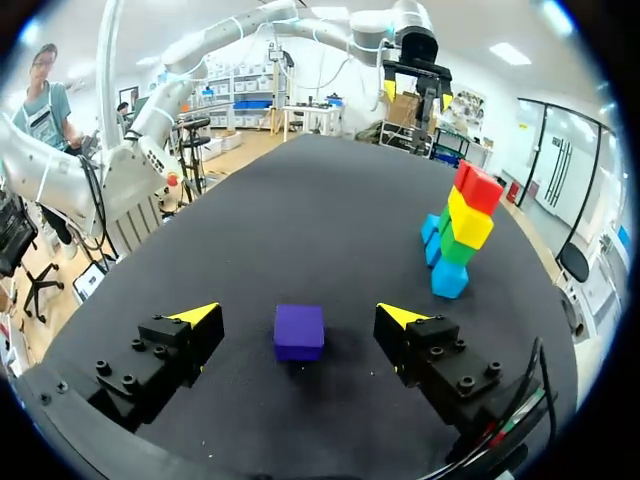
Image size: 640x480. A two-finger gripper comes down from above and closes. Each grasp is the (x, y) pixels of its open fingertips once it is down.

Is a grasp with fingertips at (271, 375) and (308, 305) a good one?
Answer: Yes

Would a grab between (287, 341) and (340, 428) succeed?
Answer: No

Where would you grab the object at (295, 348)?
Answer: [[261, 337], [331, 340]]

